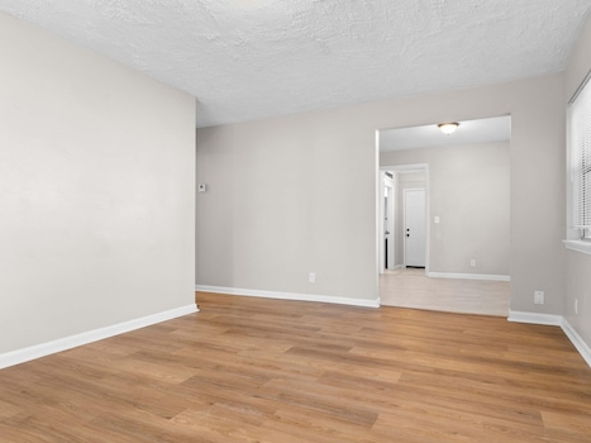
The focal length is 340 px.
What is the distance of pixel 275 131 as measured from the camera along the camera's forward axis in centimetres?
478

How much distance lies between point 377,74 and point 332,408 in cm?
294

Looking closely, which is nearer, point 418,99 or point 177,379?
point 177,379

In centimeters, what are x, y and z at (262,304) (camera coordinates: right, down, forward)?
(-38, 104, 436)

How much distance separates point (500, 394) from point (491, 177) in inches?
209

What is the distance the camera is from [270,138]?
4.82 metres

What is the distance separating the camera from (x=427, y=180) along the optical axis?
6.67 meters

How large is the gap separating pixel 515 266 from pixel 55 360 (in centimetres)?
404

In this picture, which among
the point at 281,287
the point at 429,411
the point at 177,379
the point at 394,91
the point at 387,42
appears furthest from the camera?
the point at 281,287

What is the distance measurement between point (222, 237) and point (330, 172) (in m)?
1.93

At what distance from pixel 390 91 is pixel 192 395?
11.1 feet

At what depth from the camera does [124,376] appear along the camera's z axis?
2332 mm

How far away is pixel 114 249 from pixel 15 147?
3.46 ft

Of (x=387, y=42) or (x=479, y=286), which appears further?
(x=479, y=286)

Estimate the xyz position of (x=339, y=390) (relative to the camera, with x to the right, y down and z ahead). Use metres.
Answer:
(0.27, 0.98, 1.96)

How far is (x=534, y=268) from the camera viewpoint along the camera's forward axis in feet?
10.4

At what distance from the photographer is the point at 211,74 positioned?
3.52 meters

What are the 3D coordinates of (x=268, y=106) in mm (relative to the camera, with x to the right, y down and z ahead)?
(-298, -1422, 4404)

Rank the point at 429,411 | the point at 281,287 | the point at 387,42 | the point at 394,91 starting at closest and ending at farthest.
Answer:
the point at 429,411 < the point at 387,42 < the point at 394,91 < the point at 281,287

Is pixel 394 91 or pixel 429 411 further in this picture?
pixel 394 91

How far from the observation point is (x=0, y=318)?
2.63m

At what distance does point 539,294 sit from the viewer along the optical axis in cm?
312

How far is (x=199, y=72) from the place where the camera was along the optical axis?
11.5 feet
